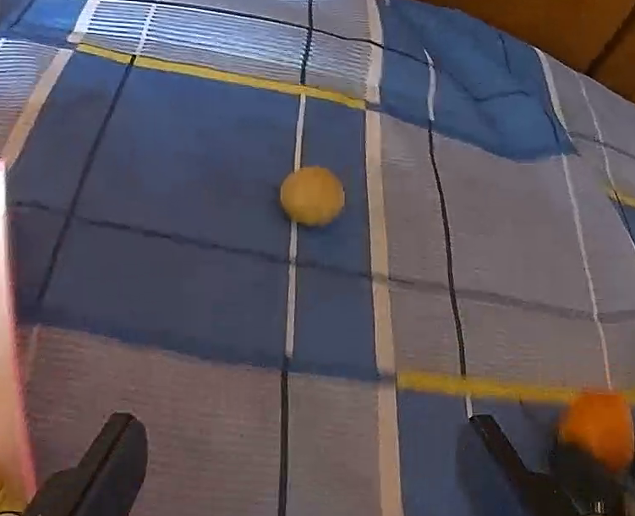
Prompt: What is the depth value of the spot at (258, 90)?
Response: 26.8 cm

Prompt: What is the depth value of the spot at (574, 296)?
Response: 26.1 cm

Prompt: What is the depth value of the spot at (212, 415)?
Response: 17.0 cm

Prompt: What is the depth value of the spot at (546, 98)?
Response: 35.4 cm

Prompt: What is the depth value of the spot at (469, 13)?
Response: 39.5 cm

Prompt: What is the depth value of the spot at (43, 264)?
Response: 17.9 cm

